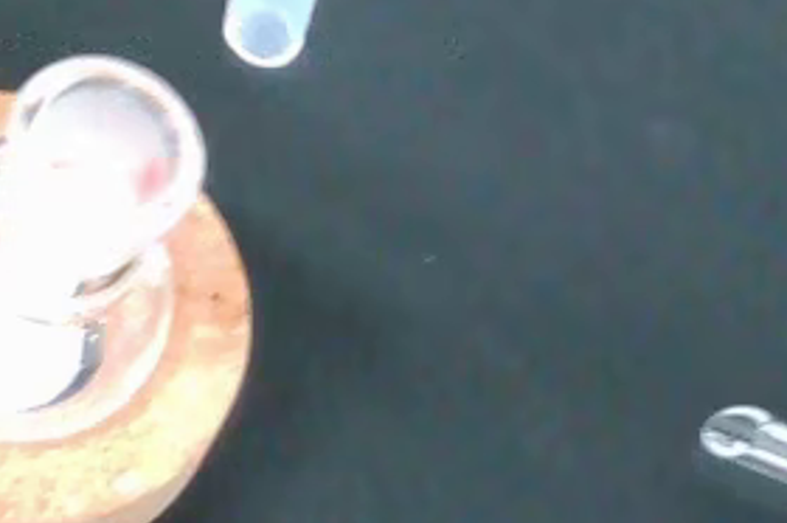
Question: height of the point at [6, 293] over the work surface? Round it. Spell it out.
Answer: Five centimetres.

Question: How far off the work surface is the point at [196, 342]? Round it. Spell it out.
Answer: Three centimetres.

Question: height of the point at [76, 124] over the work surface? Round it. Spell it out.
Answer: Nine centimetres.

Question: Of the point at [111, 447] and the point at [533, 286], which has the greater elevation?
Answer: The point at [111, 447].

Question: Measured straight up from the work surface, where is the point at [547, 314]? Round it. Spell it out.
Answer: Zero centimetres.

